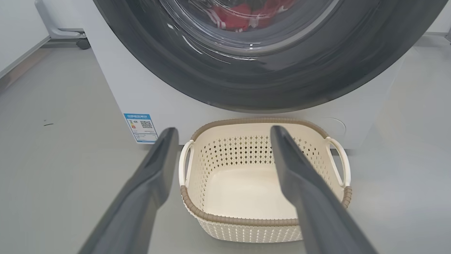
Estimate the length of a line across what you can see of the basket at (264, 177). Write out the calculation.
True span ≈ 23.9 cm
Edge pixels: (263, 118), (266, 242)
Apparent span = √((266 - 263)² + (242 - 118)²) = 124 px
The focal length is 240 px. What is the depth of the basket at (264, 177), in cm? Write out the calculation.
Depth = focal length · true span / apparent span = 240 · 23.9 / 124 = 46.3 cm
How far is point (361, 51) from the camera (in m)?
0.349
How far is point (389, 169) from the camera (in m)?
0.542
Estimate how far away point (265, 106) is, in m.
0.422
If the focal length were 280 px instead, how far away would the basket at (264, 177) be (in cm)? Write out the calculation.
Depth = focal length · true span / apparent span = 280 · 23.9 / 124 = 54.0 cm
